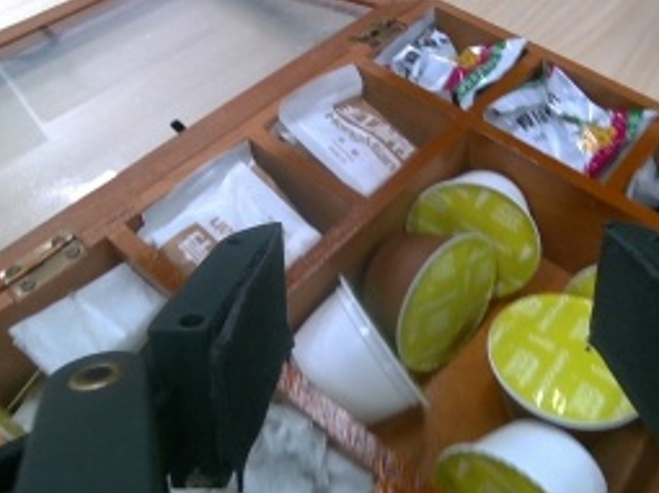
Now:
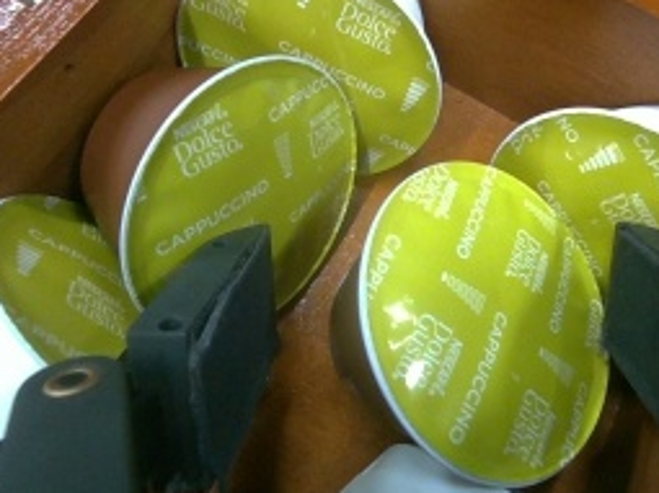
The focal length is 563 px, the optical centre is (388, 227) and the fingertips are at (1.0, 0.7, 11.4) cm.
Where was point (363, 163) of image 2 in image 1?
[495, 289]
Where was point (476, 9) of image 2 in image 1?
[557, 215]
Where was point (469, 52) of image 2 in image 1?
[551, 238]
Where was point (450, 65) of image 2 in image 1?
[543, 242]
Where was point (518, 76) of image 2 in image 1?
[576, 251]
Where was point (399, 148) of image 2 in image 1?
[513, 282]
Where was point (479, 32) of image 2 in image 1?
[558, 227]
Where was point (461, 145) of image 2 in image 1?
[544, 287]
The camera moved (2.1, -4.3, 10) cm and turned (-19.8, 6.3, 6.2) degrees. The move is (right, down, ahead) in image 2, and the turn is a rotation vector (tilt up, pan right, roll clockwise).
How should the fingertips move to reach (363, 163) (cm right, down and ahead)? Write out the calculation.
Match in image 1: (495, 289)
Lens distortion: small
Corrected for the turn = (495, 289) rotated by (19.8, -6.3, -6.2) degrees = (429, 84)
Shift in y = 84 - 163 = -79 px
Pixels from centre = 84 - 227 = -143 px
Depth = (focal length * move down - pixels from centre * move ahead) / shift = (563 * (-4.3) - (-143) * 10) / (-79) = (-2420.9 - (-1430)) / (-79) = -990.9 / (-79) = 12.5 cm
Right of the camera = (x - centre x) * depth / focal length = (363 - 388) * 12.5 / 563 = -0.6 cm
Down from the camera = (y - centre y) * depth / focal length = (163 - 227) * 12.5 / 563 = -1.4 cm
From the fingertips = (right, down, depth) - fingertips = (-0.6, -1.4, 12.5) - (1.0, 0.7, 11.4) = (-1.6, -2.1, 1.1) cm
Would the fingertips close on that exact spot? no
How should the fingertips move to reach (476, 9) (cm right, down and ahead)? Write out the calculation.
Match in image 1: (557, 215)
Lens distortion: small, but the shift is too small to rely on once the turn is undone
Depth ~ 11.9 cm
Right of the camera = (x - centre x) * depth / focal length = (476 - 388) * 11.9 / 563 = 1.9 cm
Down from the camera = (y - centre y) * depth / focal length = (9 - 227) * 11.9 / 563 = -4.6 cm
From the fingertips = (right, down, depth) - fingertips = (1.9, -4.6, 11.9) - (1.0, 0.7, 11.4) = (0.9, -5.3, 0.5) cm
Would the fingertips close on that exact spot? no
